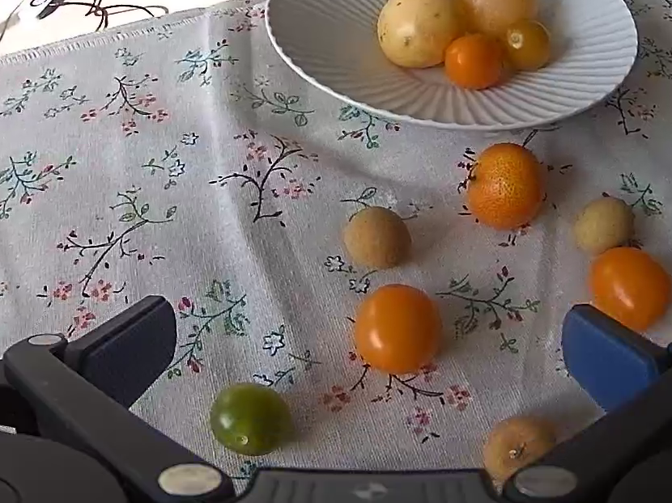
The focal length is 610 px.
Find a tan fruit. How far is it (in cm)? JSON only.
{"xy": [516, 446], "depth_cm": 17.9}
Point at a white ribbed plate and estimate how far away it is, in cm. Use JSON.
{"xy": [306, 35], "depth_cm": 32.3}
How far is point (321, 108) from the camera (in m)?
0.326
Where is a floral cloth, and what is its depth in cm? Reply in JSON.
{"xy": [80, 196], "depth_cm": 27.7}
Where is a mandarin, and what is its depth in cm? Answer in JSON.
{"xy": [506, 186], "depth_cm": 24.9}
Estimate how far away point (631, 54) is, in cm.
29.6
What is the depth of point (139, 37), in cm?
36.9
